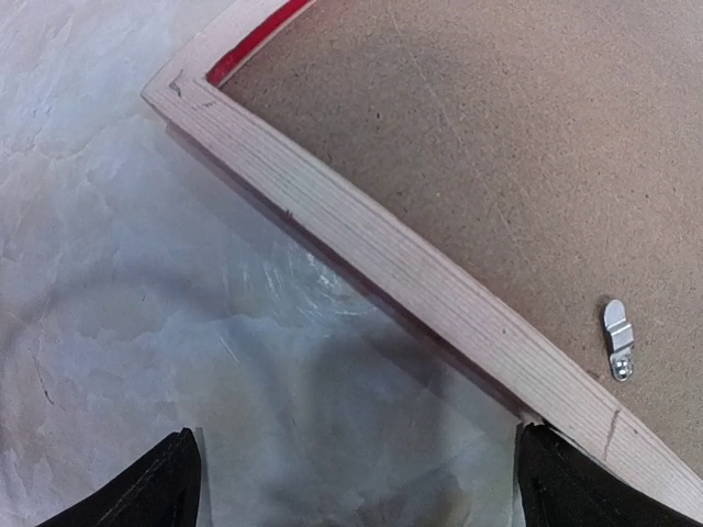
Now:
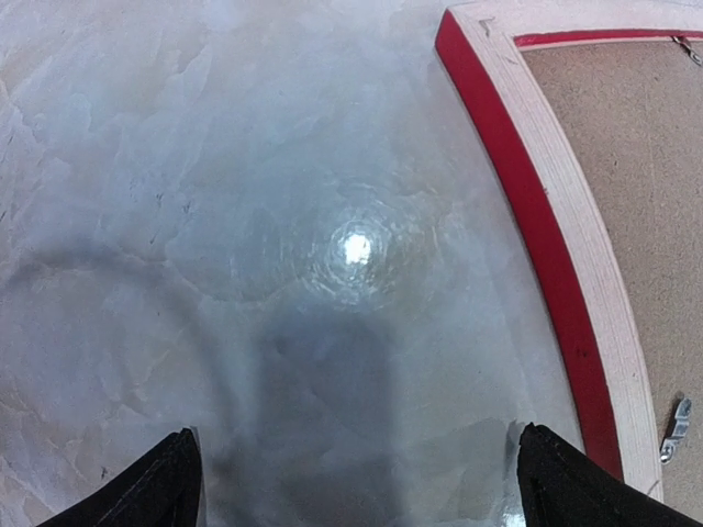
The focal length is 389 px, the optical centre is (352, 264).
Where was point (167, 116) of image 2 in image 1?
[44, 65]
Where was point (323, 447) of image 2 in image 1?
[113, 248]
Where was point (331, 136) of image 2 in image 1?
[133, 39]
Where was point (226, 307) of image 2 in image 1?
[62, 162]
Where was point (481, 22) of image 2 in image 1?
moved
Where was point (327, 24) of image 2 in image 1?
out of view
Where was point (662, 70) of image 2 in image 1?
out of view
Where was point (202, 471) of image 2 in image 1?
on the gripper
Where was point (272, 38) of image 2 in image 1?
out of view
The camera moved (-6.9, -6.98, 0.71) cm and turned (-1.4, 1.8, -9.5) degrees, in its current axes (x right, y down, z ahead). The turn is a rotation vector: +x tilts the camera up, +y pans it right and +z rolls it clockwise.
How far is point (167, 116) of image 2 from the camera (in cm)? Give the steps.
In image 1: (44, 65)
Lens distortion: too large to triangulate
Estimated depth ≈ 10.8 cm
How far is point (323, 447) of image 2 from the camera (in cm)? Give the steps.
In image 1: (113, 248)
Lens distortion: too large to triangulate
Estimated depth ≈ 9.7 cm
